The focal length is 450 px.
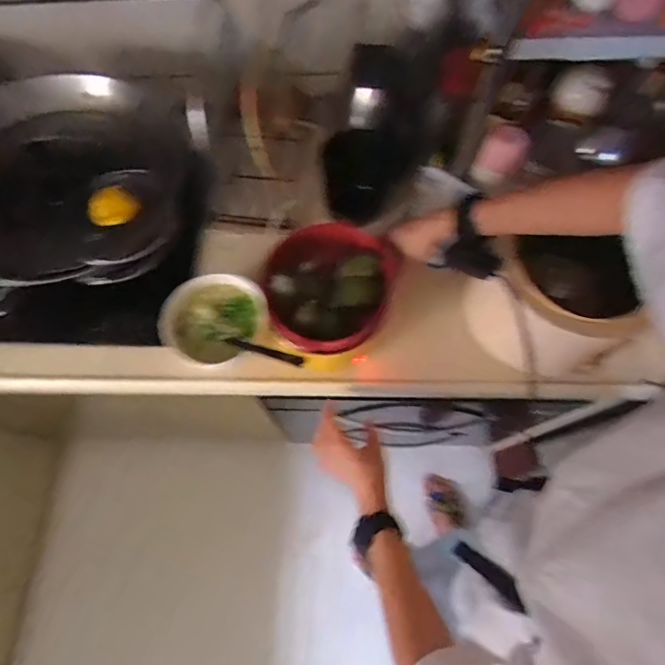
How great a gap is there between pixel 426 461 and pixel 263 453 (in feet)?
1.690

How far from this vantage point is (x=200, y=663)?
119.0 centimetres

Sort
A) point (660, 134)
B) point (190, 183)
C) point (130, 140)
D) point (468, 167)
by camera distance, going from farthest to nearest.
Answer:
1. point (190, 183)
2. point (130, 140)
3. point (468, 167)
4. point (660, 134)

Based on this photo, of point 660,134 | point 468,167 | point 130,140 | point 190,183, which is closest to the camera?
point 660,134

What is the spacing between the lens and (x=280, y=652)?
119.5cm

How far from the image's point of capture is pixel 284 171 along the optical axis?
0.760 m

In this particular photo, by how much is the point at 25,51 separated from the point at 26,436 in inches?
35.90

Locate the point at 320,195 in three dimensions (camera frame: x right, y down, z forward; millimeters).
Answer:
(-21, -240, 787)

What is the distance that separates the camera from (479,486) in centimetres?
140.7

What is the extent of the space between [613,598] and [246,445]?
1066 millimetres

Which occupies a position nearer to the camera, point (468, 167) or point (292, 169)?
point (468, 167)

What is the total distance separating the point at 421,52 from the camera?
2.103 feet

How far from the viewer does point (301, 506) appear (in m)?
1.233

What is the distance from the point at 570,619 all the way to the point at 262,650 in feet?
3.863

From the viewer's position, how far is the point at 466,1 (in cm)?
52.6

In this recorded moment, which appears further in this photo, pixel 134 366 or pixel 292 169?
pixel 292 169

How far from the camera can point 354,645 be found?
1185 millimetres

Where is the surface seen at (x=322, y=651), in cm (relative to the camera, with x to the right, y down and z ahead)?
(-2.6, 83.0, 118.9)

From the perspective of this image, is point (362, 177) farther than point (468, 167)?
Yes

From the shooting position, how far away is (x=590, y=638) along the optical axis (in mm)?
262

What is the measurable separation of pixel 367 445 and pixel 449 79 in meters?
0.548

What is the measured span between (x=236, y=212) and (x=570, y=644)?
681 millimetres

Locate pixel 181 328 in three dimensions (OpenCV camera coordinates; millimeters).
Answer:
(-222, -6, 652)
